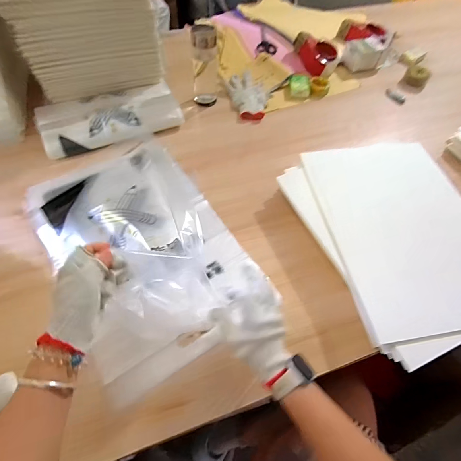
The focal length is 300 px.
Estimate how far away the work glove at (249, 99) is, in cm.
88.1
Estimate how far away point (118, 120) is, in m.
0.761
